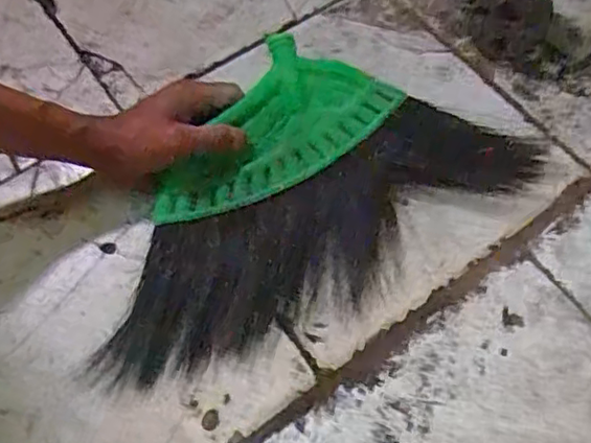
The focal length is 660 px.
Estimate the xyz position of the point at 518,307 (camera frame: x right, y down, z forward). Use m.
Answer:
(0.178, 0.069, 0.529)

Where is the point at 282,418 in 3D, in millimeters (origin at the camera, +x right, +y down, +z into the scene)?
(-9, 145, 489)

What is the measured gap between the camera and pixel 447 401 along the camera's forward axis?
495 millimetres

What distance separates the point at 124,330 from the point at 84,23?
0.34 metres

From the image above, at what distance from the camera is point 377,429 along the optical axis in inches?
19.16

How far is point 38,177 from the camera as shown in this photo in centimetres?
57.8

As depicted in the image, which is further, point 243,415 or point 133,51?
point 133,51

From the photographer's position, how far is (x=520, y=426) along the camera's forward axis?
0.49m

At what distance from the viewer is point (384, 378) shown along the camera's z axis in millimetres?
502

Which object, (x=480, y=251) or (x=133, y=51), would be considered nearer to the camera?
(x=480, y=251)

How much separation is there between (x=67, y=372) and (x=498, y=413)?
0.32 meters

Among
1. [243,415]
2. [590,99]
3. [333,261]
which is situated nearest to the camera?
[243,415]

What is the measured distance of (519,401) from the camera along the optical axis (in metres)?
0.49

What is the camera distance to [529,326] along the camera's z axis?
0.52 m

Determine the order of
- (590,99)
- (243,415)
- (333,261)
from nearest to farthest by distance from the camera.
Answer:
(243,415)
(333,261)
(590,99)

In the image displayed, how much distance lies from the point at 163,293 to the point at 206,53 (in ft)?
0.84

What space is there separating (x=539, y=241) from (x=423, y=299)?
0.378 feet

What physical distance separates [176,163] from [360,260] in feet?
0.55

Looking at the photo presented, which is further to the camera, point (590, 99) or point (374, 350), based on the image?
point (590, 99)

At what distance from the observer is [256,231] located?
54.2 cm

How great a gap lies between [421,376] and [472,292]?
84 millimetres

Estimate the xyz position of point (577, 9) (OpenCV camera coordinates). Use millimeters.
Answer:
(262, -197, 606)

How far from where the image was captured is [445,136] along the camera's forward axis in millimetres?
584
